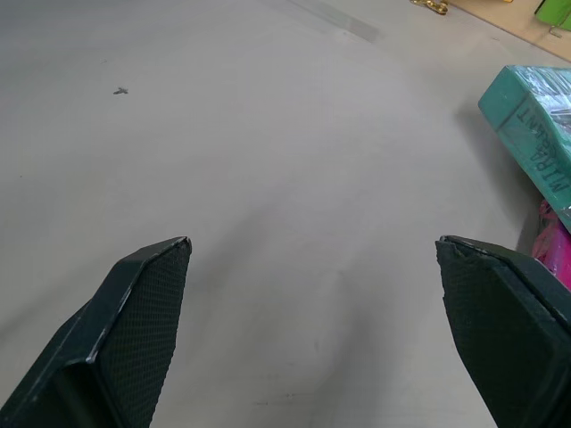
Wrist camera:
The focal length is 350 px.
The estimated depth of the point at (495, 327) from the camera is 2.8 inches.
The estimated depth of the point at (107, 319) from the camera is 2.4 inches.
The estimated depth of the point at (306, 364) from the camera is 4.9 inches.
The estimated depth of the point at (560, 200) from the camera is 7.0 inches.
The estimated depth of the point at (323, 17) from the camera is 11.7 inches.
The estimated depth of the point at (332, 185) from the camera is 7.1 inches.
